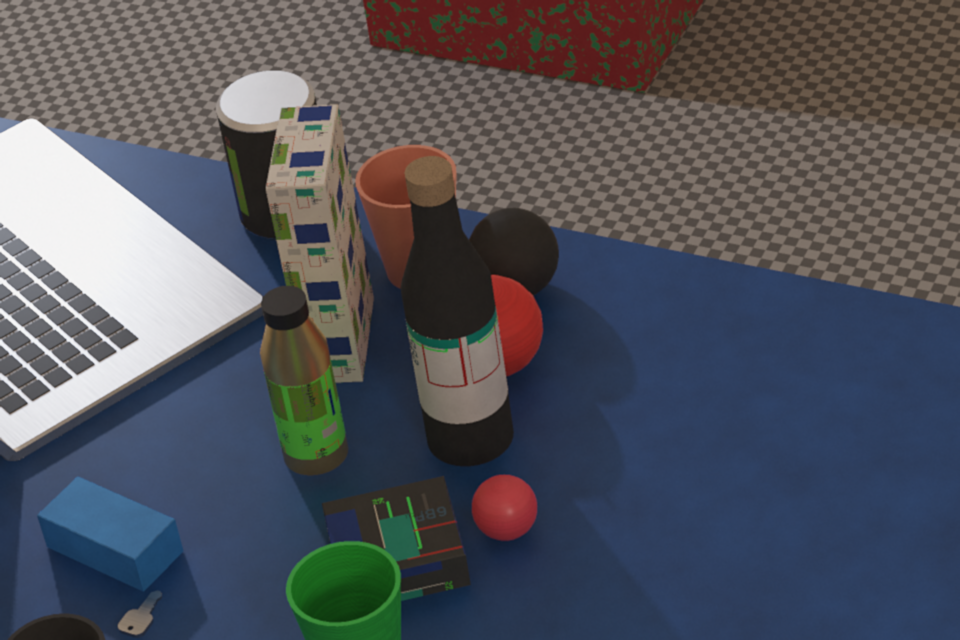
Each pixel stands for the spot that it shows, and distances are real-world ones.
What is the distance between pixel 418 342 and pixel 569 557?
17.1cm

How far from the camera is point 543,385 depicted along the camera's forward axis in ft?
6.00

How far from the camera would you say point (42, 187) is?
205.1 cm

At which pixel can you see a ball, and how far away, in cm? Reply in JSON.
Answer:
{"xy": [504, 507], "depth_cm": 169.2}

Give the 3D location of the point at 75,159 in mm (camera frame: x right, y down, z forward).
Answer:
(-320, -127, 2074)

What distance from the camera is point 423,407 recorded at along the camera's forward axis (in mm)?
1764

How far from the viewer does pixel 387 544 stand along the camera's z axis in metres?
1.69

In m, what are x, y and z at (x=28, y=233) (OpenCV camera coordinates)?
(-0.346, -0.066, 2.008)

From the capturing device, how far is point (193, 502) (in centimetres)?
178.1

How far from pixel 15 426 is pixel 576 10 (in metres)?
1.48

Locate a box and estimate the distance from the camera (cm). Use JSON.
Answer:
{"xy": [406, 533], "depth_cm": 169.4}

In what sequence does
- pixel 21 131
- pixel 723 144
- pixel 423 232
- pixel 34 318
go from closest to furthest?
pixel 423 232
pixel 34 318
pixel 21 131
pixel 723 144

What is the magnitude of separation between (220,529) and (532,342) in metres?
0.25

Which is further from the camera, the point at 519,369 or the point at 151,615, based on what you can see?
the point at 519,369

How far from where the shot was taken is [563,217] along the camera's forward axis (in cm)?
306.1

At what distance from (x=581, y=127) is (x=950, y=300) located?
545 millimetres

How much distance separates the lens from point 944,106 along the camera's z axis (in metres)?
3.14

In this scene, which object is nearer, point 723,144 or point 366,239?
point 366,239

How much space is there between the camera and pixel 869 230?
2.98m
